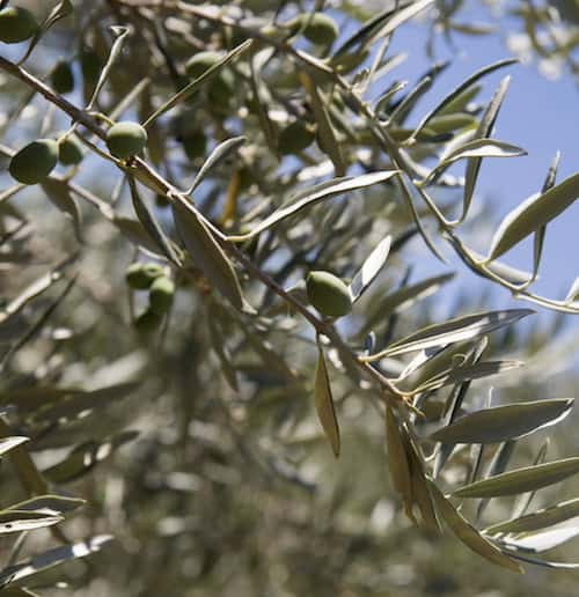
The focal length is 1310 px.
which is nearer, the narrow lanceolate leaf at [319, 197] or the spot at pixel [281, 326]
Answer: the narrow lanceolate leaf at [319, 197]
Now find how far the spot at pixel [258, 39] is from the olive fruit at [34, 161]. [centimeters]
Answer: 16.5 centimeters
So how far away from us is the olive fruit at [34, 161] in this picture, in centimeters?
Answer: 45.0 centimeters
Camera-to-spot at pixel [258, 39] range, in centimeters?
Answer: 58.1 centimeters
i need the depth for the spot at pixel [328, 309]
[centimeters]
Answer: 44.7 centimeters
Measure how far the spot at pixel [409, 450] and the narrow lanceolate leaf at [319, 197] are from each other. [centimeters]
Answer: 9.8 centimeters
